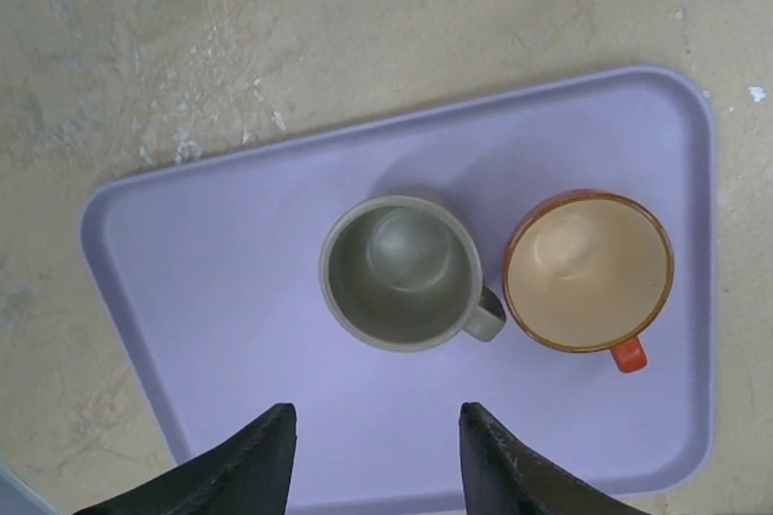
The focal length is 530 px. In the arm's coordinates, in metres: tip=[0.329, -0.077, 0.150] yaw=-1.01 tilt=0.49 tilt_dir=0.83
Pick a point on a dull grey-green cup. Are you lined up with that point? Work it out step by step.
Dull grey-green cup: at (404, 287)
Going straight down, the gripper lands at: (420, 291)
Gap right in the picture ≈ -0.009 m
Gap up in the picture ≈ 0.001 m
Picture right, in the arm's axes = (cos(yaw), sin(yaw)) = (cos(-1.01), sin(-1.01)) = (0.532, -0.847)
Picture up, in the arm's axes = (-sin(yaw), cos(yaw)) = (0.847, 0.532)
Move = gap right * picture right + gap up * picture up = -0.009 * (0.532, -0.847) + 0.001 * (0.847, 0.532) = (-0.004, 0.008) m
Target = tip + move = (0.329, -0.077) + (-0.004, 0.008) = (0.325, -0.069) m
Distance to move = sqrt((-0.004)^2 + 0.008^2) = 0.009 m
Lined up (within 0.02 m)? 0.009 < 0.02, so yes
